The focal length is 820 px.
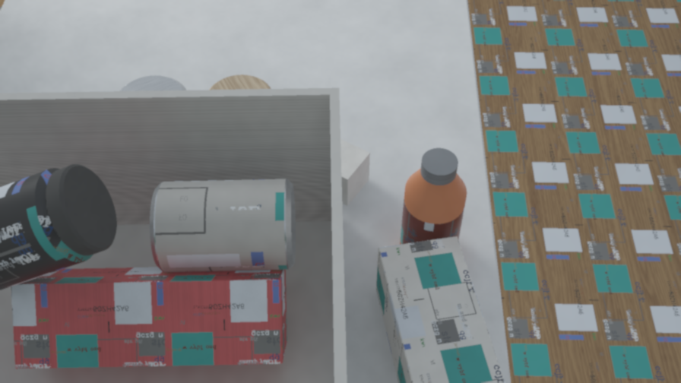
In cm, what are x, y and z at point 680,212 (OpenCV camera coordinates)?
(81.3, 5.0, 195.1)

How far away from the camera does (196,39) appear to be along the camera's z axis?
3.130 feet

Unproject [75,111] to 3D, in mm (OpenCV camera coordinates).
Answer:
(-214, -65, 661)

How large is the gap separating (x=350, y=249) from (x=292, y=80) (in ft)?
0.781

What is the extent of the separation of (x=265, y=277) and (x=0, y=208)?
20.0 centimetres

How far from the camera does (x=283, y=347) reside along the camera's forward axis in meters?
0.642

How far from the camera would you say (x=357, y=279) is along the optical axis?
0.743m

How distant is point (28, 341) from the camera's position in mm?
632

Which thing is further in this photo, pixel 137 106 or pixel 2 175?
pixel 2 175

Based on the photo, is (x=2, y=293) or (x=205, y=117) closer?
(x=205, y=117)

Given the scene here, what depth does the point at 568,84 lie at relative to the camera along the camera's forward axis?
223.2 centimetres

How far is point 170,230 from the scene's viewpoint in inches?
24.86

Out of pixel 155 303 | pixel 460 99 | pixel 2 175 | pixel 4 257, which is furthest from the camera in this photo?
pixel 460 99

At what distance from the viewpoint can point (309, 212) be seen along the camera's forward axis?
2.527 ft

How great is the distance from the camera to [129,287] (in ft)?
2.063

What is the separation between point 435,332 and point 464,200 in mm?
120

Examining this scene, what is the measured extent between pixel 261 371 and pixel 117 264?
175mm

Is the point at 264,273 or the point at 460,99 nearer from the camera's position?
the point at 264,273

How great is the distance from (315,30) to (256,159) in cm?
30.3

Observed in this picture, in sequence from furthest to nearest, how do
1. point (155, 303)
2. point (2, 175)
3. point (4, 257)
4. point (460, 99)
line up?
1. point (460, 99)
2. point (2, 175)
3. point (155, 303)
4. point (4, 257)

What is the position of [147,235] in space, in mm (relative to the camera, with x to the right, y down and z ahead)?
(-182, 41, 772)

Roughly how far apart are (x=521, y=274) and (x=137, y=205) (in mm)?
1248

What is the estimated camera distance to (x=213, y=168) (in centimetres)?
71.9
